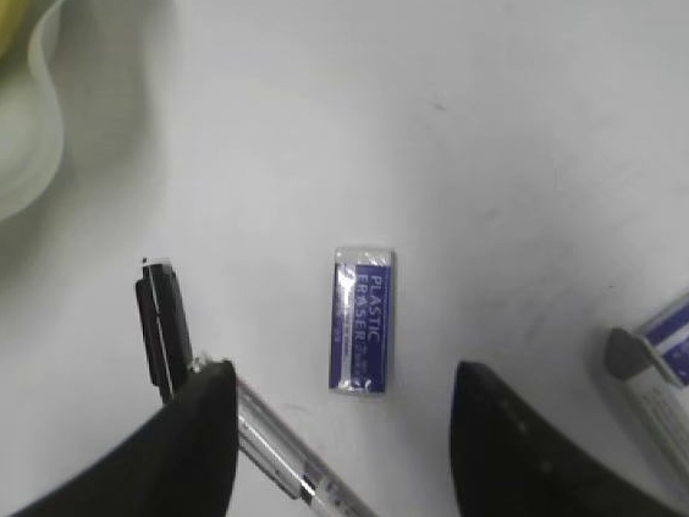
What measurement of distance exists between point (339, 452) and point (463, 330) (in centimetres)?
6.2

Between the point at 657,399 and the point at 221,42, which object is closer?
the point at 657,399

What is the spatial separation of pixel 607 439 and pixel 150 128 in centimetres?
19.6

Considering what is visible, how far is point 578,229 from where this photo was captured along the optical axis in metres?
0.209

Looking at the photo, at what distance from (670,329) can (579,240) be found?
3.9 cm

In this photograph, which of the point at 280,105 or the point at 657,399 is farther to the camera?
the point at 280,105

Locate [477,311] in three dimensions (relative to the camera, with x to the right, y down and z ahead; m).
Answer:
(0.046, 0.018, 0.212)

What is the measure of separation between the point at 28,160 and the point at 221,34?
0.284ft

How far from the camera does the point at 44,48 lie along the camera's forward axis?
206 millimetres

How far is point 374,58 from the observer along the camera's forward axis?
0.217 meters

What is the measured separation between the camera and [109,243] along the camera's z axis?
226 millimetres

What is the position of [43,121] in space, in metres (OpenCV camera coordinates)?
(-0.113, -0.051, 0.223)

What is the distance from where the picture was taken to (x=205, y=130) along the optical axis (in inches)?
8.77

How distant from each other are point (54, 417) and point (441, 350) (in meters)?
0.147

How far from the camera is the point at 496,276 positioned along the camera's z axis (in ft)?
0.693

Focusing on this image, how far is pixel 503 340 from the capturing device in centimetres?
21.1

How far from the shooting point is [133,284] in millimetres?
224

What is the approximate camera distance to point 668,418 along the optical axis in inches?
7.55

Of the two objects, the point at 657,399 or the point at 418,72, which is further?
the point at 418,72

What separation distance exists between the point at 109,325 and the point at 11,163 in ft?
0.236

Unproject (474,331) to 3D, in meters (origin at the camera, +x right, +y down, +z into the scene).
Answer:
(0.045, 0.026, 0.212)
